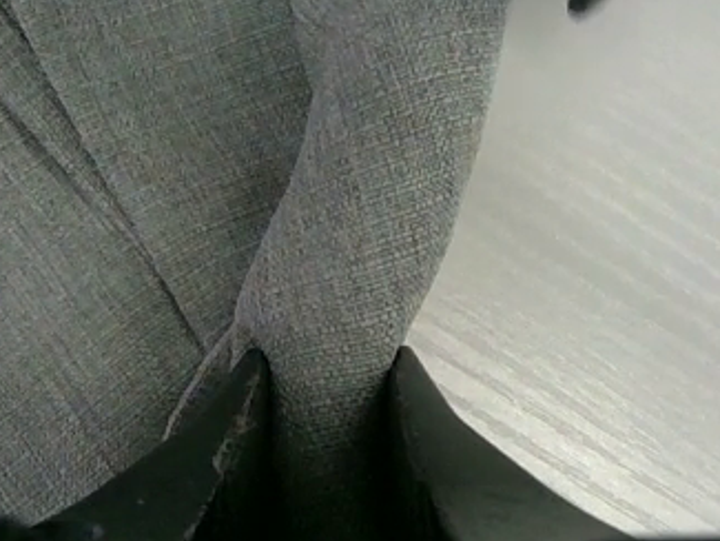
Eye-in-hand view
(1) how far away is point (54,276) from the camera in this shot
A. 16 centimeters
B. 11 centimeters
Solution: A
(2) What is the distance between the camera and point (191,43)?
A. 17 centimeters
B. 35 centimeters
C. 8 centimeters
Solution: A
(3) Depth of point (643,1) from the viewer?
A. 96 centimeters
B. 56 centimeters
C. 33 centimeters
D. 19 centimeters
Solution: D
